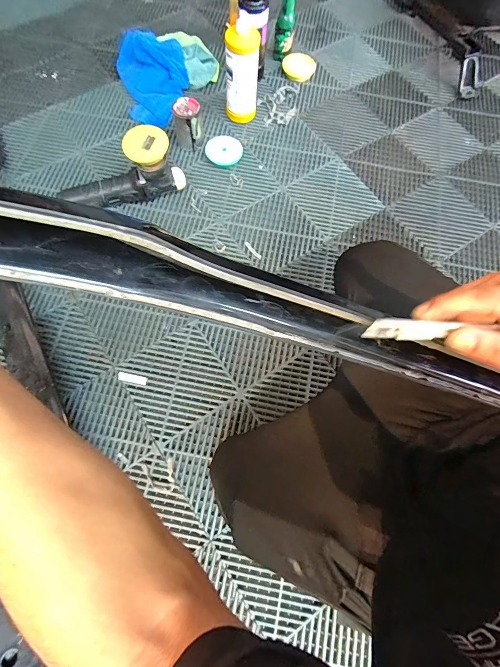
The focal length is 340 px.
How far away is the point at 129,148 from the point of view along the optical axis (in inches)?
29.14

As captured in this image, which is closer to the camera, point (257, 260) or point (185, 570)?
point (185, 570)

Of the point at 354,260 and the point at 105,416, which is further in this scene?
the point at 105,416

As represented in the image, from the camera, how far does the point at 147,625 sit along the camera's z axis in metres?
0.178

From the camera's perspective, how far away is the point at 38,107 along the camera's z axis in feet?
3.135

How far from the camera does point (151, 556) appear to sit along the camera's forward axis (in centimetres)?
19.9

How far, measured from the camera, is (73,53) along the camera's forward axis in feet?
3.412

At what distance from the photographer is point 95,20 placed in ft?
3.598

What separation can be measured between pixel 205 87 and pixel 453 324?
1.072 metres

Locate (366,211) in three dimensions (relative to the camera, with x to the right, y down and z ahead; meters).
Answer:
(0.308, -0.321, 0.894)

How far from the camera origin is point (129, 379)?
721mm

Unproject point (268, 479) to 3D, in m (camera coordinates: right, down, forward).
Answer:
(0.026, 0.206, 0.479)

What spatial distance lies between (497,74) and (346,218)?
2.430 ft

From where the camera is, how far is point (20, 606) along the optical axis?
7.02 inches

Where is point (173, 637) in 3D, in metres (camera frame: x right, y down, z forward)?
(-0.039, 0.158, 0.176)

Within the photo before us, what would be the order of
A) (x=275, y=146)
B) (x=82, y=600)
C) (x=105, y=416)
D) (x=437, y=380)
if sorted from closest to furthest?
(x=82, y=600) → (x=437, y=380) → (x=105, y=416) → (x=275, y=146)

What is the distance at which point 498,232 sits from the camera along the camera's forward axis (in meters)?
0.871

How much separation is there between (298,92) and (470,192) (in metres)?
0.569

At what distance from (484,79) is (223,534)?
1.454 m

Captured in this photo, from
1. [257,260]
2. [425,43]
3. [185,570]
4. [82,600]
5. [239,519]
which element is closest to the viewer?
[82,600]

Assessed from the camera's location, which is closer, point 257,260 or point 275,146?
point 257,260

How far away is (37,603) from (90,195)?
83.1 cm

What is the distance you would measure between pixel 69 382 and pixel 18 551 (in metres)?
0.594
